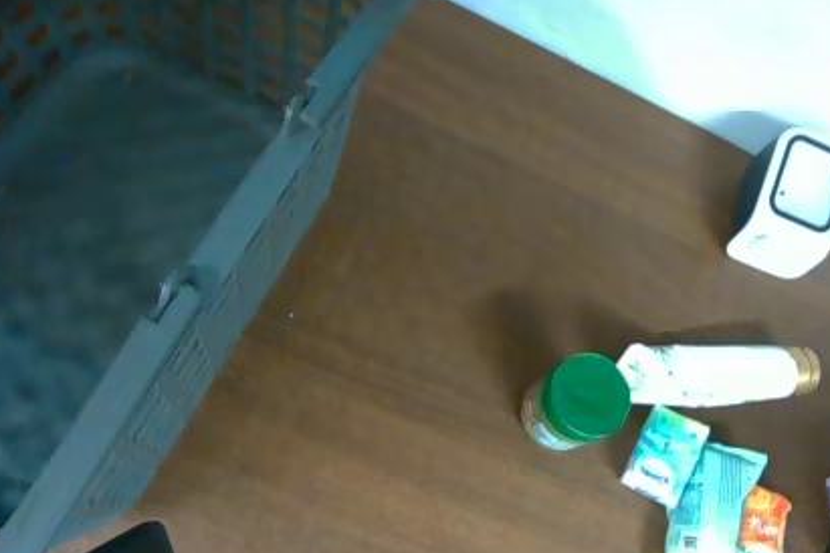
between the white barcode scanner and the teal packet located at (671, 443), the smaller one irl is the teal packet.
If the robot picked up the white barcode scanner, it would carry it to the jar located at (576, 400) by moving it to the left in the frame.
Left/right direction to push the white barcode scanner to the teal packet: left.
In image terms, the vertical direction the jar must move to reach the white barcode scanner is up.
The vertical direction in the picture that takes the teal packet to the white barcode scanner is up.
